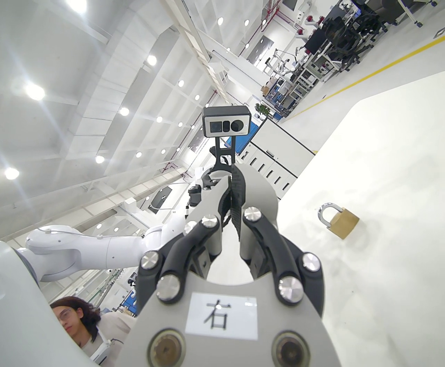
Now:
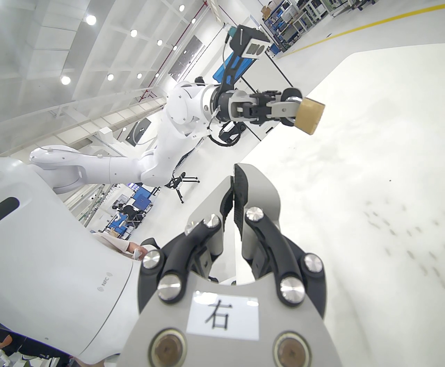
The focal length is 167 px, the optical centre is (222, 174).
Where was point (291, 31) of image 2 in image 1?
[289, 100]
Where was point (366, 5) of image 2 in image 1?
[352, 65]
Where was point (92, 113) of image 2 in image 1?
[120, 185]
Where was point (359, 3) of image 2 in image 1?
[346, 66]
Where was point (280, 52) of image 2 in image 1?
[283, 118]
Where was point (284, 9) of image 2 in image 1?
[280, 85]
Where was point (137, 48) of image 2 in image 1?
[162, 130]
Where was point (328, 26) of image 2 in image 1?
[321, 90]
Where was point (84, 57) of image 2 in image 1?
[117, 141]
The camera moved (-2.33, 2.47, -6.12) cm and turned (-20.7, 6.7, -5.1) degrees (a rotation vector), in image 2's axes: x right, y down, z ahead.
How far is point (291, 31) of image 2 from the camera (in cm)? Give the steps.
In image 1: (289, 100)
Lens distortion: too large to triangulate
Depth: about 472.6 cm
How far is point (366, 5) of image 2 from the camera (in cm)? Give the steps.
In image 1: (352, 65)
Lens distortion: too large to triangulate
Depth: about 277.9 cm
